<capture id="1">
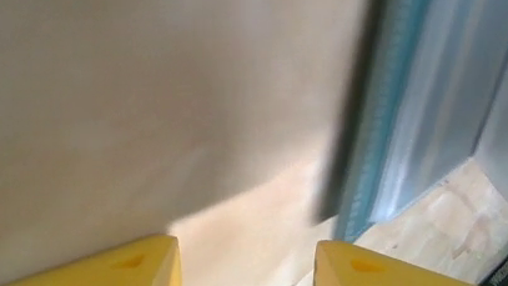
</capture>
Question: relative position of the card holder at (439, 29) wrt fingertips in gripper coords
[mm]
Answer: In gripper coordinates, the offset from the fingertips to the card holder at (439, 29) is 44 millimeters to the right, 34 millimeters up and 37 millimeters forward.

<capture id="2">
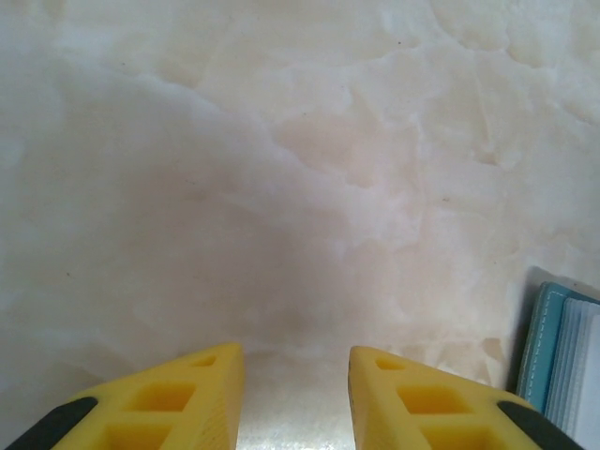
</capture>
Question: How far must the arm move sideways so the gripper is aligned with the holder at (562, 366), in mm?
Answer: The side-to-side move that centers the gripper on the holder at (562, 366) is 98 millimeters to the right.

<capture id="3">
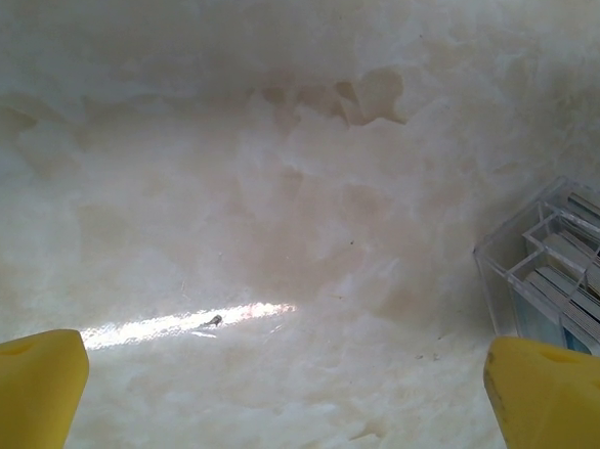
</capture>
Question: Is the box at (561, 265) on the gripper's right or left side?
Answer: For alignment with the box at (561, 265), the direction of travel is right.

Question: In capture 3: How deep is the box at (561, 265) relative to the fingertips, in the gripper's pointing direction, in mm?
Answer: Projected onto the approach axis, the distance from the fingertips to the box at (561, 265) comes to 112 millimeters.

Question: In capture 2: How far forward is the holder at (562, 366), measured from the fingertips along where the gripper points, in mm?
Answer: Only counting the approach direction, the holder at (562, 366) is forward of the fingertip plane by 29 millimeters.

